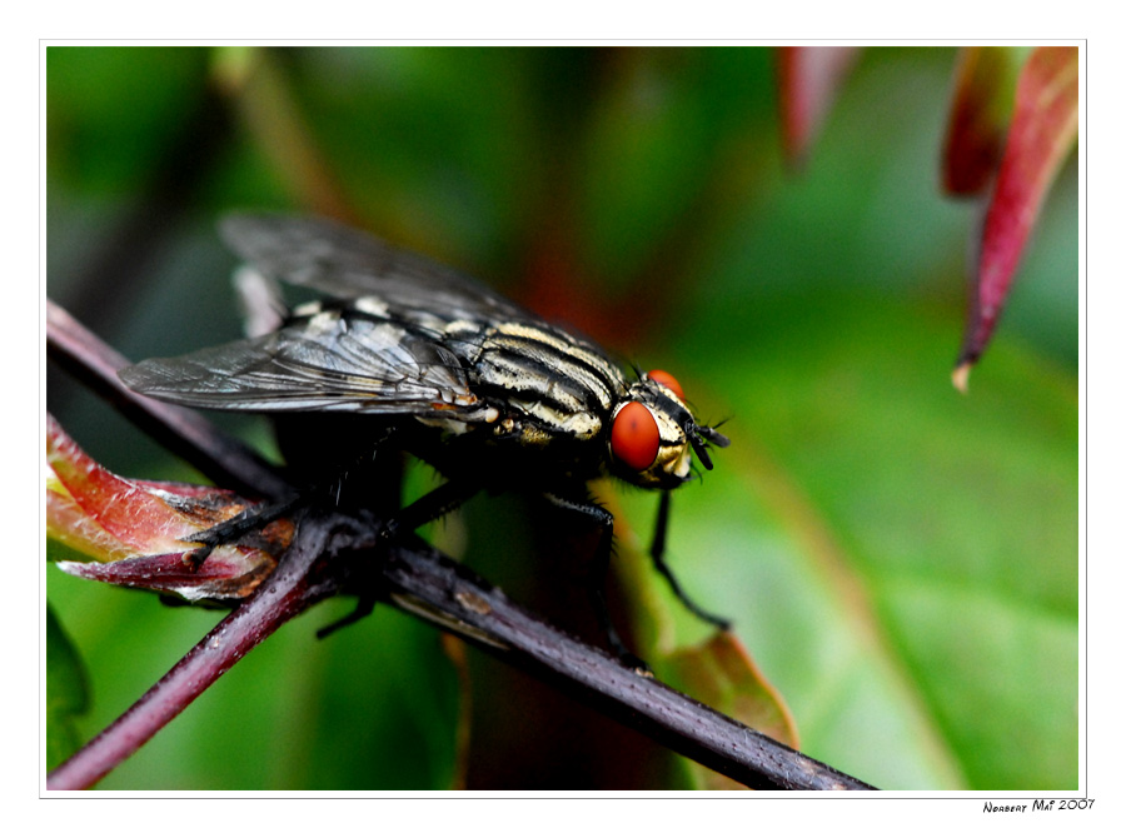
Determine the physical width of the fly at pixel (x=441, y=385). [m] 0.007 m.
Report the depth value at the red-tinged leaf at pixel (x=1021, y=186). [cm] 3.7 cm.
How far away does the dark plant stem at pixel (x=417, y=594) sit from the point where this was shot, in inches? 1.3 in.
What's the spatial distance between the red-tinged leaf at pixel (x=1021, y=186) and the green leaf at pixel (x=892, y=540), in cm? 1.2 cm.
